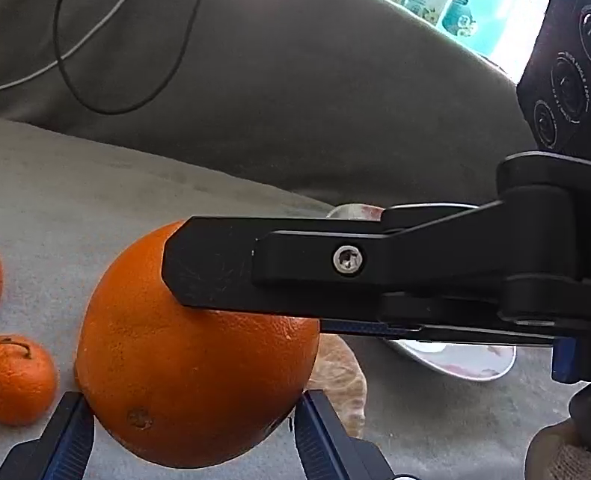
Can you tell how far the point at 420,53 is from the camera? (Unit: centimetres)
38.6
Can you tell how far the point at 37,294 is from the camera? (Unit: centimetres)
20.4
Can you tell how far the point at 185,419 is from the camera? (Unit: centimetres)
8.7
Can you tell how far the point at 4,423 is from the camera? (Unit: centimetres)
14.0
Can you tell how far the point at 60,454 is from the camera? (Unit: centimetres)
7.5
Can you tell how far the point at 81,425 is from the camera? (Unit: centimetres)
9.0
